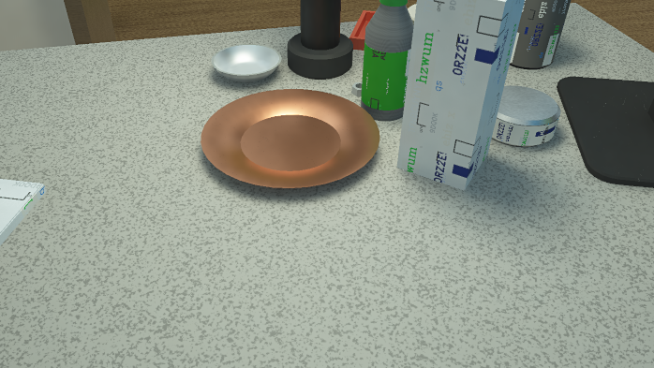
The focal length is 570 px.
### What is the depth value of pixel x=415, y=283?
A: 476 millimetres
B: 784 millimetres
A

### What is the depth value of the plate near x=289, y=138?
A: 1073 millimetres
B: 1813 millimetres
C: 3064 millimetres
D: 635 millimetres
D

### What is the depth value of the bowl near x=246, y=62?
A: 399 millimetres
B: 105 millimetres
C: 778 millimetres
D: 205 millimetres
C

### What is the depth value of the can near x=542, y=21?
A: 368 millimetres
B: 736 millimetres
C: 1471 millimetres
B

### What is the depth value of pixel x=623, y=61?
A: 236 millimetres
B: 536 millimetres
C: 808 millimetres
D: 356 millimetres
C

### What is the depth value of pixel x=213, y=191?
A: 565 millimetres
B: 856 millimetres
A

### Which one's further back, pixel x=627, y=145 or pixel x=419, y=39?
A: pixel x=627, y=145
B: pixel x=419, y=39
A

